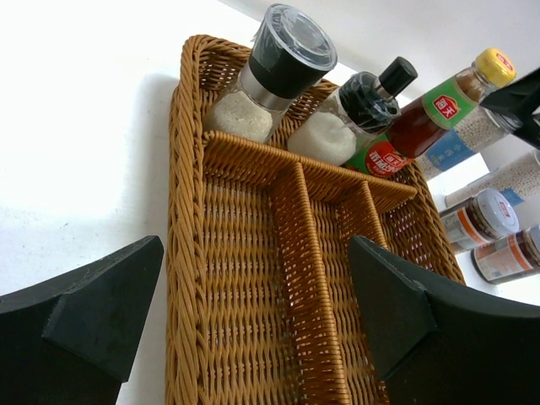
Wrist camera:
would 330 mm of forward travel leave the gripper short of the slim red sauce bottle near (435,111)
1) Yes 2) No
2)

If we only count the gripper's forward direction, how far is the round black cap near (400,73) from the fingertips?
1) 378 mm 2) 262 mm 3) 182 mm
3)

Left or right: which way must the jaws travel to line up with the dark-lidded jar near (484,218)?
1) left 2) right
2)

side-to-side offset of the slim red sauce bottle near (435,111) from fingertips
1) left by 159 mm 2) right by 159 mm
2)

In this image, how far are the gripper's fingertips from the yellow cap near (494,63)?
1) 249 mm 2) 120 mm
1)

lateral offset of the wicker tray near (265,325) from the gripper fingers, in millimetres?
right by 6 mm

Looking at the image, does the round black cap near (400,73) sit to the right of the end effector?
1) No 2) Yes
2)

